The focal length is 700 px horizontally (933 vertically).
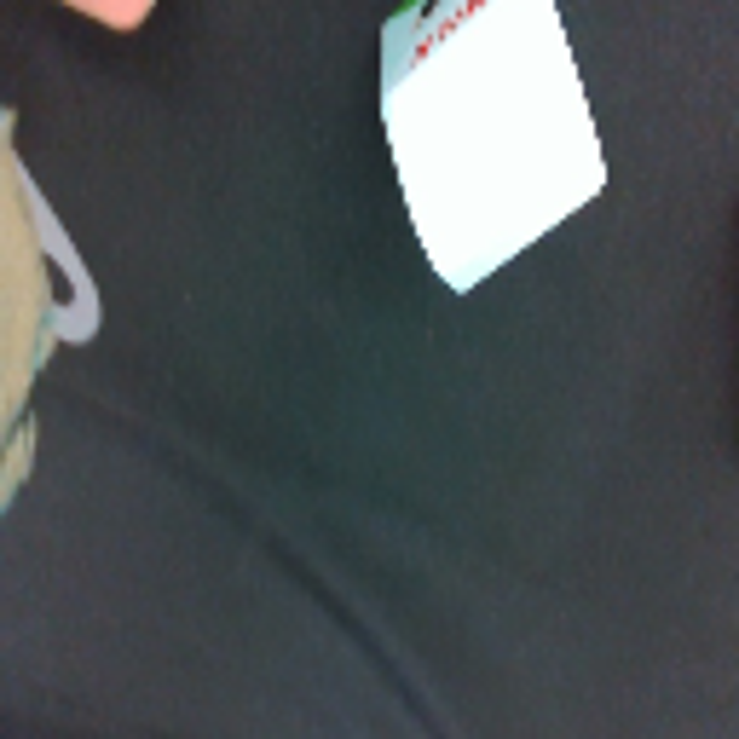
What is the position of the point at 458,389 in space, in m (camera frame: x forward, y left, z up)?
(0.289, -0.037, -0.004)

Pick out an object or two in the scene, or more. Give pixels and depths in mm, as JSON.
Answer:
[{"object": "white tag", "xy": [493, 129], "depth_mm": 186}]

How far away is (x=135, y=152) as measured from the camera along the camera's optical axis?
0.246 m

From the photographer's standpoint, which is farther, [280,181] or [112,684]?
[112,684]

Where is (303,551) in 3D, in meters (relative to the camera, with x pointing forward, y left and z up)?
(0.320, 0.030, -0.060)

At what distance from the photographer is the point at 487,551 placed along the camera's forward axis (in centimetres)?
32.4

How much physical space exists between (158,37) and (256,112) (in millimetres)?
35

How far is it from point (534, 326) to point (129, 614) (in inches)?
8.22

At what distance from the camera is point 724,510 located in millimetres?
319

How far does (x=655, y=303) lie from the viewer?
0.909ft

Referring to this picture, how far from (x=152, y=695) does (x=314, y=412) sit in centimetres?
15.0

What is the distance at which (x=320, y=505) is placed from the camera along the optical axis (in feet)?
1.017

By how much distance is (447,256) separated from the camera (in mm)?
200

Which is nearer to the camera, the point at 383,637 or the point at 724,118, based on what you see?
the point at 724,118

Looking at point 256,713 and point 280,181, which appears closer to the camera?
point 280,181

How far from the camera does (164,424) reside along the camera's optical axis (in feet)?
0.951

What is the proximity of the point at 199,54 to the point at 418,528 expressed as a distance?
174 mm

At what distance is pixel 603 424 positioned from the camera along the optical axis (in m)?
0.299
